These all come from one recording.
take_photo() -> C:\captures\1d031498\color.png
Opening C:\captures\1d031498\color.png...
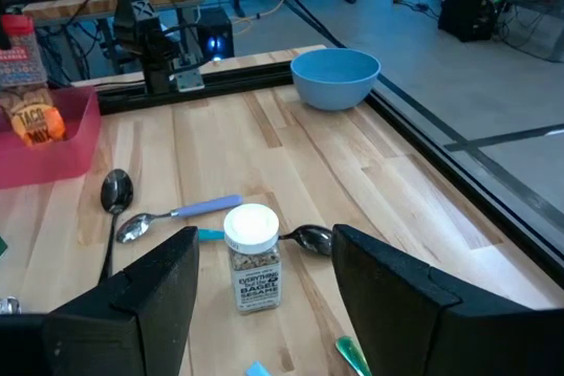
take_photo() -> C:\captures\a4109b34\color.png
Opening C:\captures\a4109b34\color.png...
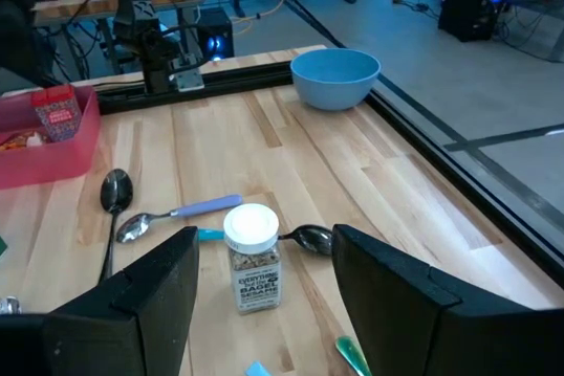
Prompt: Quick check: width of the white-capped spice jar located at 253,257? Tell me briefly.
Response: Around 40 mm, I'd say.

